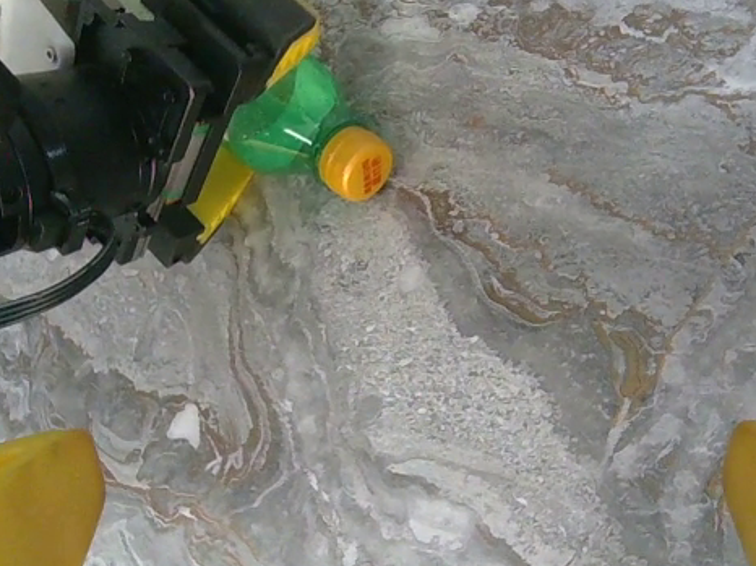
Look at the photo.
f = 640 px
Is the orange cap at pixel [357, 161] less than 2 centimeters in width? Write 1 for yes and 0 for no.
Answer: 0
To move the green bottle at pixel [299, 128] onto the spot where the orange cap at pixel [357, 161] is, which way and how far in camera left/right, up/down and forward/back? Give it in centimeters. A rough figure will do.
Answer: right: 3, down: 2, back: 2
